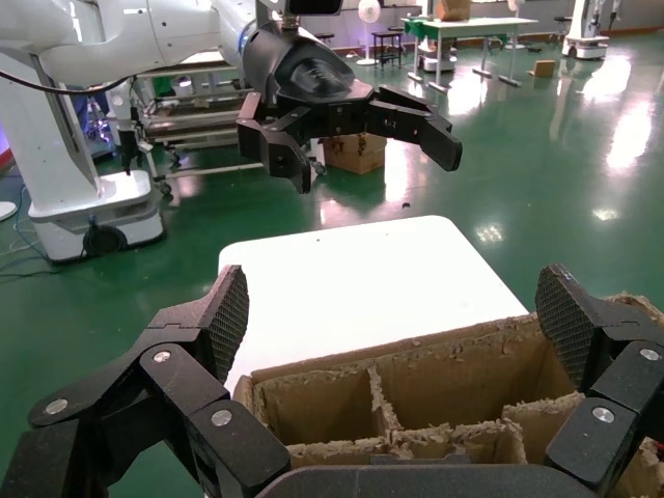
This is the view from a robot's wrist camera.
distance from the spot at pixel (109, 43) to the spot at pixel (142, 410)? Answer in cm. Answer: 54.1
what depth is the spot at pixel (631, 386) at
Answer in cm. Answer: 8.4
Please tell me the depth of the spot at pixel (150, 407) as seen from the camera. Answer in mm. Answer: 98
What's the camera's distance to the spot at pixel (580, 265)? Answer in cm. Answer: 206.0
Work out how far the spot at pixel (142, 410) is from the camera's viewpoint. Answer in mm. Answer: 97
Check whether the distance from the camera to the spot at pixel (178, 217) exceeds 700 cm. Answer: nope
